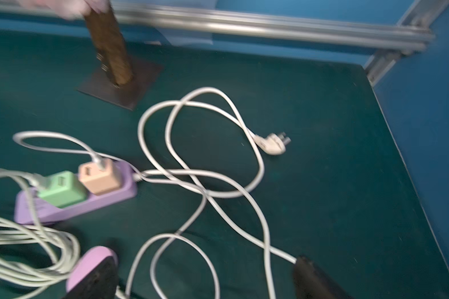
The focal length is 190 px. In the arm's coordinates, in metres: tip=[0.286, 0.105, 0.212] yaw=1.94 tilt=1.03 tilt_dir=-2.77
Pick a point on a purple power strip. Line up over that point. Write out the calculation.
Purple power strip: at (51, 214)
Where the gripper would land: (204, 283)
Offset right in the image ≈ -0.227 m
Offset up in the image ≈ 0.078 m
Image right, in the arm's axes = (cos(yaw), sin(yaw)) = (cos(1.94), sin(1.94)) = (-0.361, 0.933)
Image up, in the arm's axes = (-sin(yaw), cos(yaw)) = (-0.933, -0.361)
Move = offset right * image right + offset up * image up = -0.227 * (-0.361, 0.933) + 0.078 * (-0.933, -0.361) = (0.009, -0.240) m
New position = tip + move = (0.286, 0.105) + (0.009, -0.240) = (0.295, -0.135) m
Length of the move = sqrt(0.009^2 + (-0.240)^2) = 0.240 m
Already lined up (within 0.02 m)? 0.240 >= 0.02, so no
